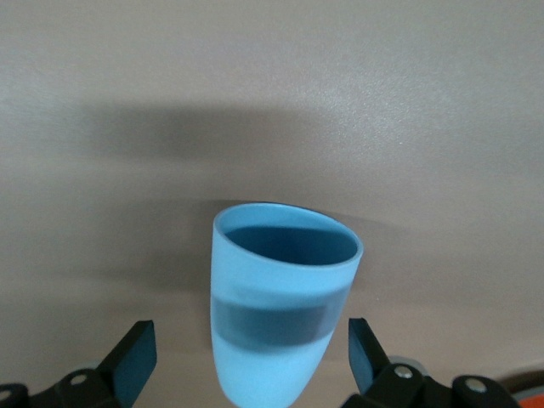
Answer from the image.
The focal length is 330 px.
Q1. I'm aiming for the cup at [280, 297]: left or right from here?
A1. right

